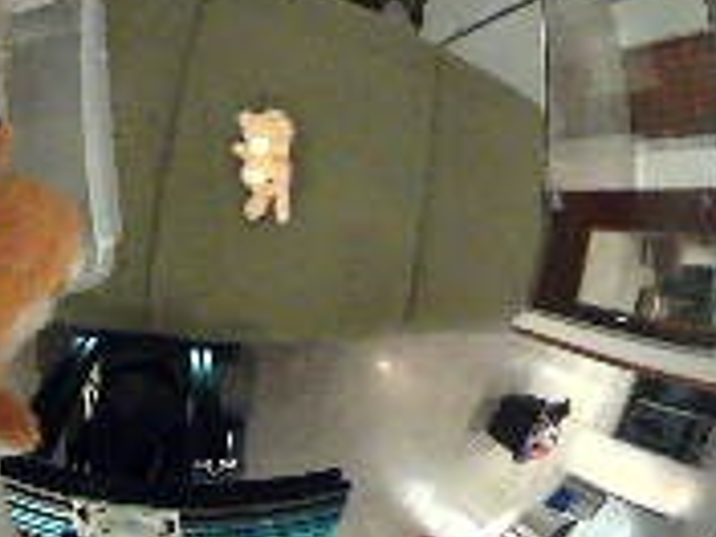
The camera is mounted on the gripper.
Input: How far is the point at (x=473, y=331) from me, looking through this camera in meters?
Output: 1.682 meters
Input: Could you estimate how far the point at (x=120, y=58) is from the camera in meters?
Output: 0.326 meters
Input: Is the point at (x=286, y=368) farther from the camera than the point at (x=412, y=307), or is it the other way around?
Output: The point at (x=286, y=368)
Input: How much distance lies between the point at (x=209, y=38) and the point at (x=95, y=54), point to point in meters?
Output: 0.262 meters
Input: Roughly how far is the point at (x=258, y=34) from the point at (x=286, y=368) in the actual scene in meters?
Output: 1.097 meters
